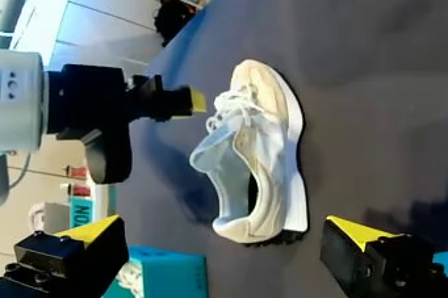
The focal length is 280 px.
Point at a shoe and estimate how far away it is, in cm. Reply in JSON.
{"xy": [246, 155], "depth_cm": 33.6}
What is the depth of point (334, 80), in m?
0.368
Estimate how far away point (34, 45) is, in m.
1.655
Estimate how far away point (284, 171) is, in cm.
35.7
